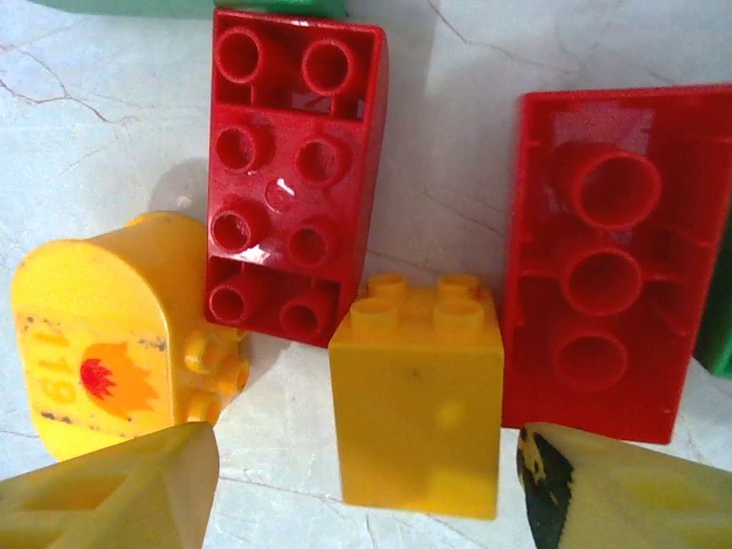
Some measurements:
From the look of it, the flame sticker at (121, 380) is 9.7 centimetres from the camera.
The distance from the camera to the yellow brick at (418, 400) is 8.3 centimetres.
Measured point to point, the yellow brick at (418, 400) and the spot at (702, 267) are 5.4 centimetres apart.
The spot at (74, 309) has a depth from the camera of 9.3 centimetres.
How much farther the spot at (52, 168) is than the spot at (172, 356) from the camera: 2.6 centimetres.
The spot at (172, 356) lies at a distance from the flame sticker at (121, 380) of about 1.4 centimetres.
Seen from the camera, of the spot at (387, 229) and the spot at (138, 462) the further one is the spot at (387, 229).
Along the camera's viewing axis, the spot at (702, 267) is 7.5 centimetres out.
